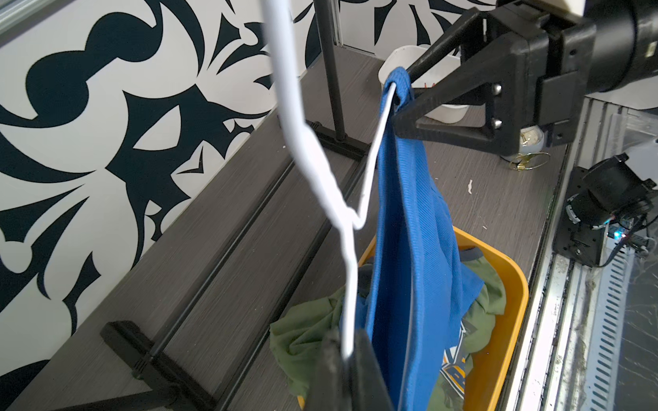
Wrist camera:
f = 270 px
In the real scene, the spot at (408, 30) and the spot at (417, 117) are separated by 70.9 centimetres, point to point.
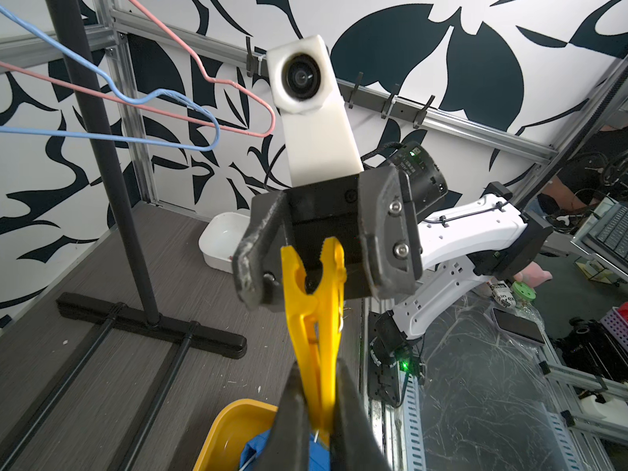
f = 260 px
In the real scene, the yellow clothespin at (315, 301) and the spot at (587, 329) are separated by 163.4 centimetres, point to point.
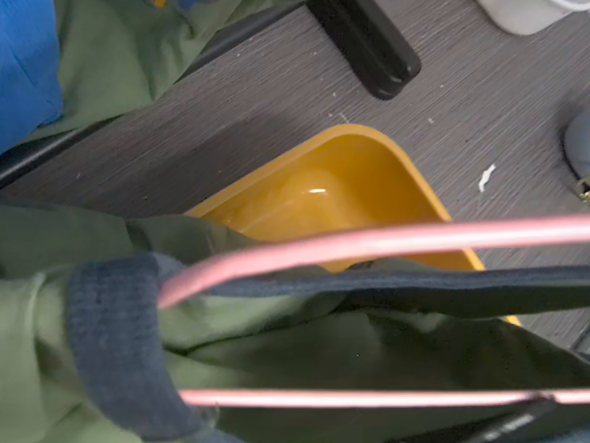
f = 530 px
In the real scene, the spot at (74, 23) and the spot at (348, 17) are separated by 26.5 centimetres, point to point.
